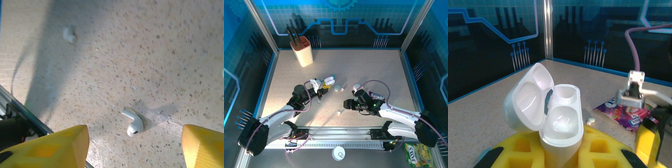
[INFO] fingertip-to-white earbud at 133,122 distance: 8.8 centimeters
